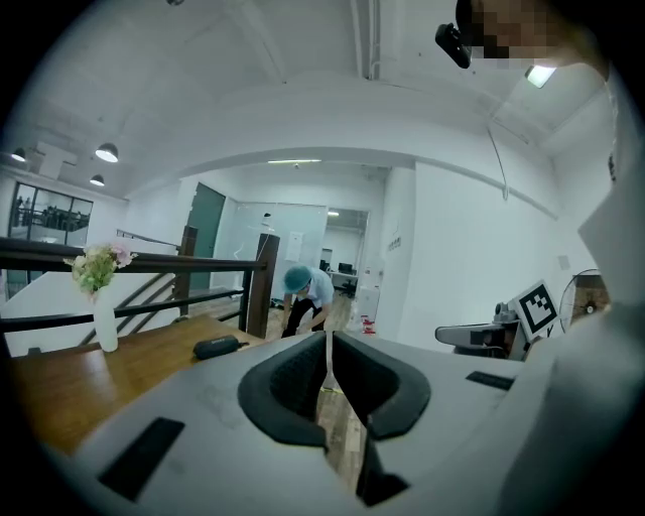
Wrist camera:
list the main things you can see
flowers in a vase, black pouch, wooden table, railing, person bending over, black-and-white marker, fan
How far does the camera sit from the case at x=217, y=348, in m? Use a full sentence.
Measured from the camera, the case at x=217, y=348 is 0.38 m away.
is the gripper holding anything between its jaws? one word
No
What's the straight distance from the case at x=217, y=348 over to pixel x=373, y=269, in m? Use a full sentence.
Between the case at x=217, y=348 and pixel x=373, y=269, the distance is 2.06 m.
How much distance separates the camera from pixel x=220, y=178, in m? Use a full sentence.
The distance between the lens and pixel x=220, y=178 is 2.85 m.
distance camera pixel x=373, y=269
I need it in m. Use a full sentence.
Pixel x=373, y=269 is at a depth of 2.16 m.
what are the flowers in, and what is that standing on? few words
a white vase on the wooden table
